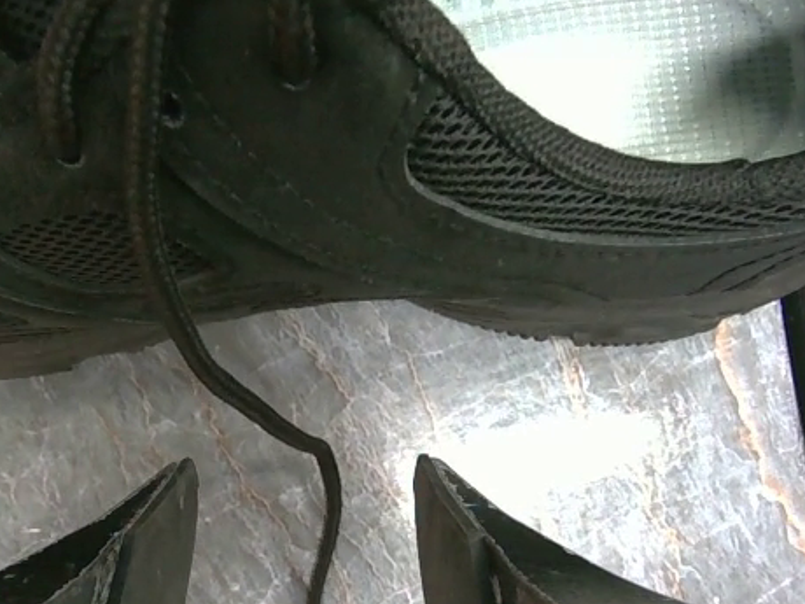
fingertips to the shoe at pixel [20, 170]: 87 mm.
